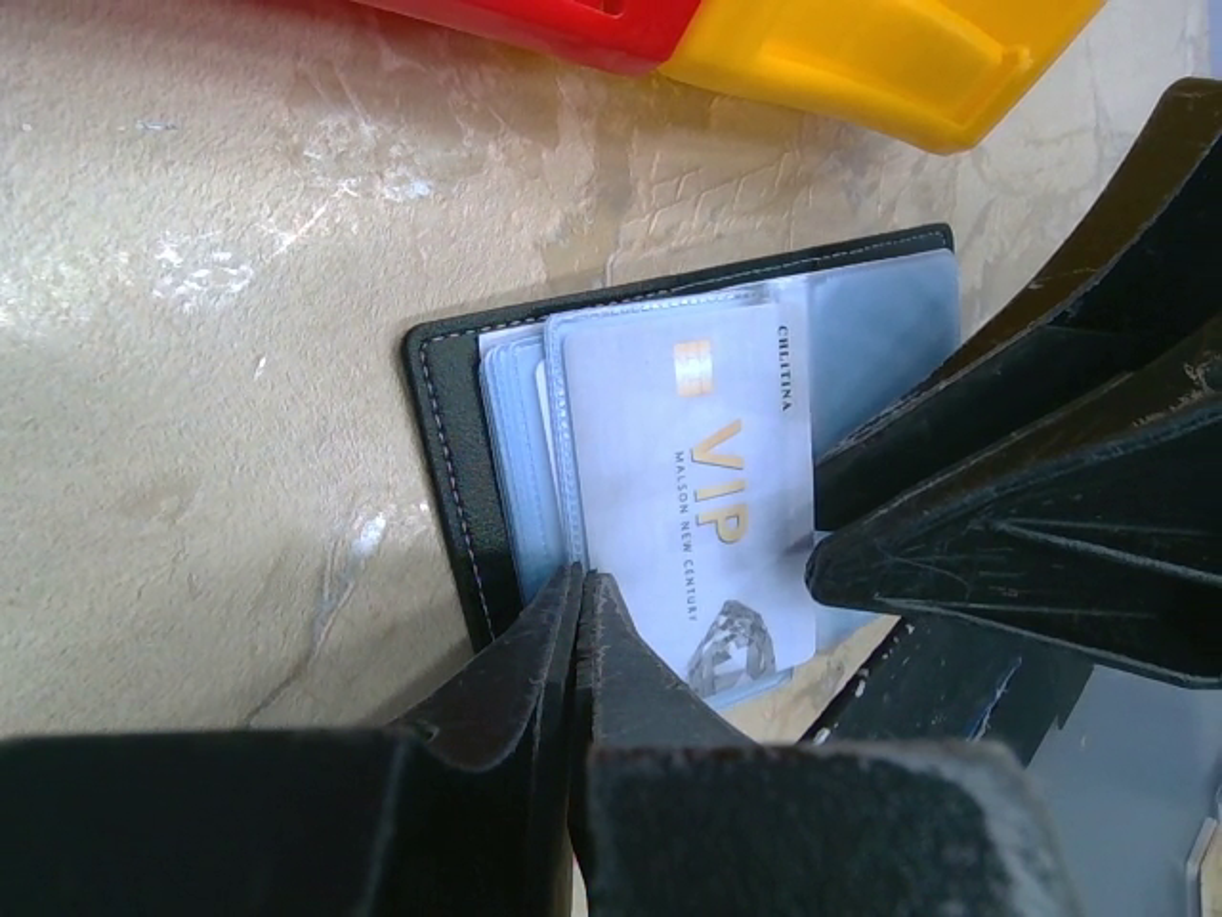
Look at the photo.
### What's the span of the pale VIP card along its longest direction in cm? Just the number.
8.6

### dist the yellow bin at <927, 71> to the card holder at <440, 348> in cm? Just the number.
13.0

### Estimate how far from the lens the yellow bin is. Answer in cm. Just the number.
17.0

